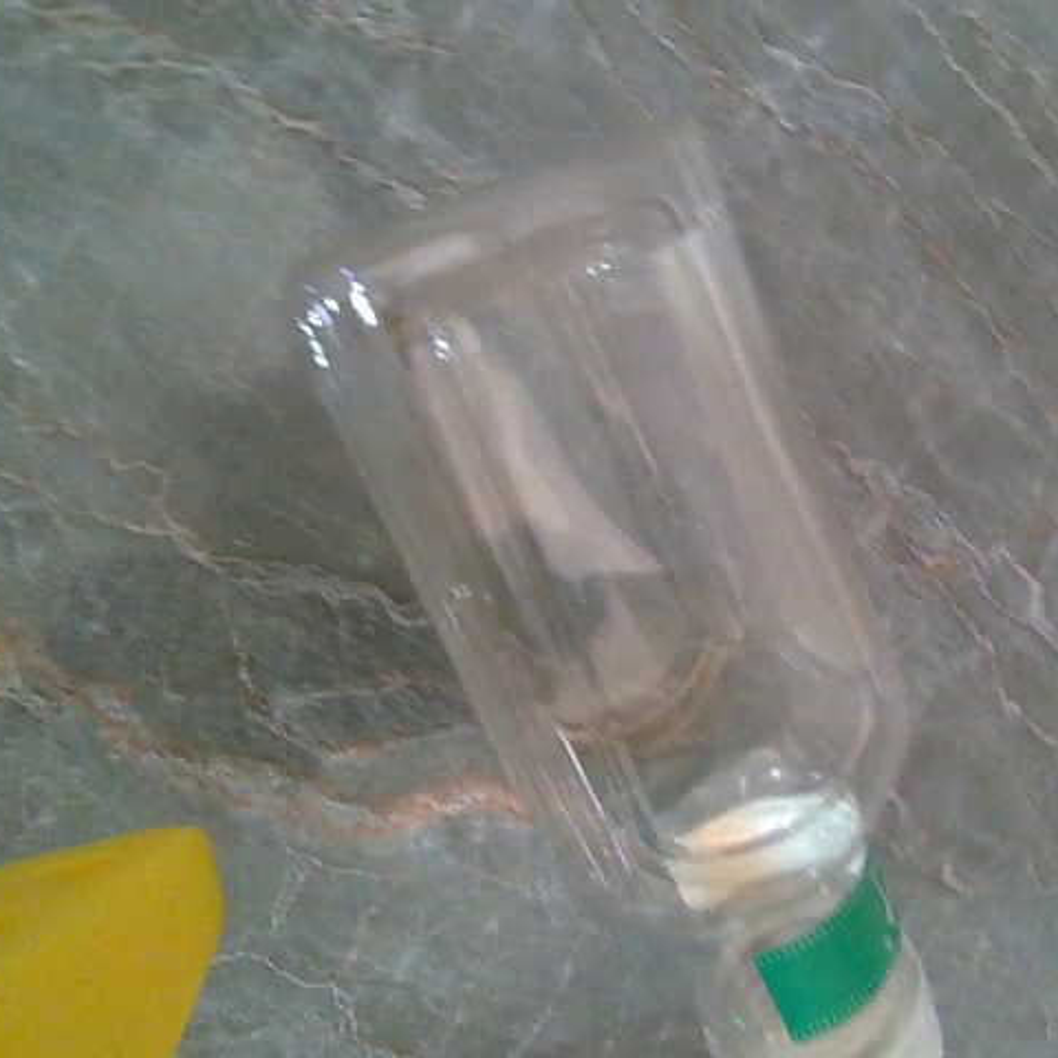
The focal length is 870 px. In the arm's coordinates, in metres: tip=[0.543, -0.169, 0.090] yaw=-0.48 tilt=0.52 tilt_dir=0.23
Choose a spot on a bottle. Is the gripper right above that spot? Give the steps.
Bottle: pixel (543, 364)
Going straight down, the gripper lands at: (486, 679)
Error right in the picture ~ 0.012 m
Error up in the picture ~ 0.057 m
Picture right, in the arm's axes = (cos(yaw), sin(yaw)) = (cos(-0.48), sin(-0.48)) = (0.887, -0.462)
Picture up, in the arm's axes = (-sin(yaw), cos(yaw)) = (0.462, 0.887)
Move = error right * picture right + error up * picture up = 0.012 * (0.887, -0.462) + 0.057 * (0.462, 0.887) = (0.037, 0.045) m
New position = tip + move = (0.543, -0.169) + (0.037, 0.045) = (0.580, -0.124) m
Distance to move = sqrt(0.037**2 + 0.045**2) = 0.058 m
Lined up (within 0.02 m)? 0.058 >= 0.02, so no
